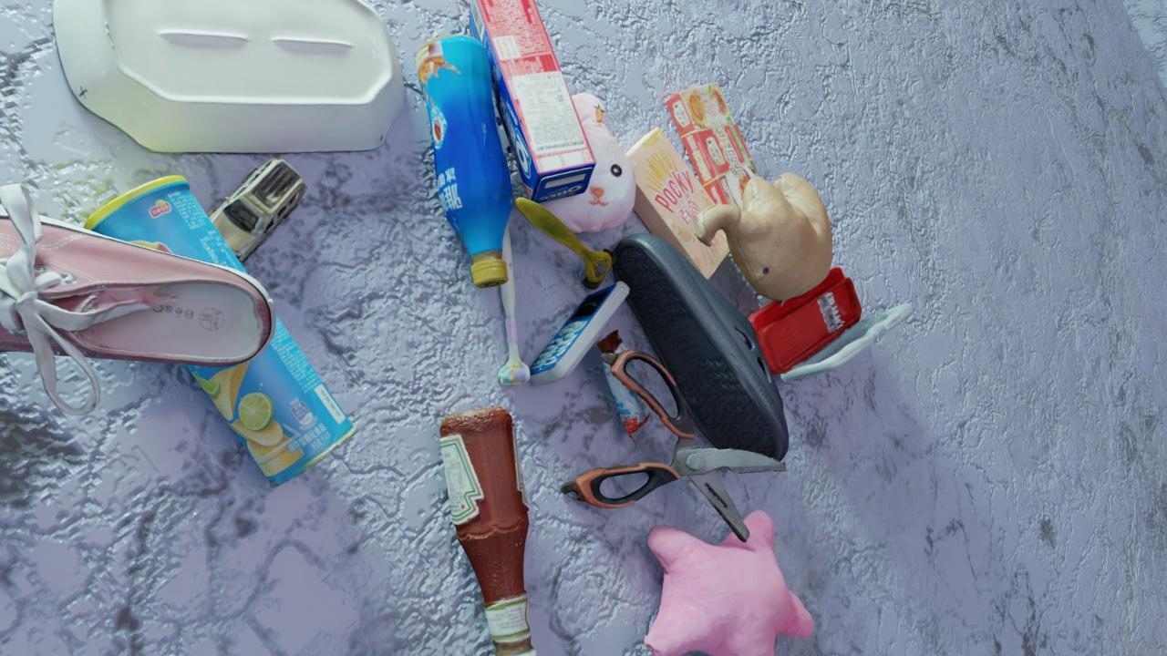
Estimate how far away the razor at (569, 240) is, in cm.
76.6
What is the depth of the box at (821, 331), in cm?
96.2
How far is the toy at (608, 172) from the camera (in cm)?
81.6
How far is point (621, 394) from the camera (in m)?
0.77
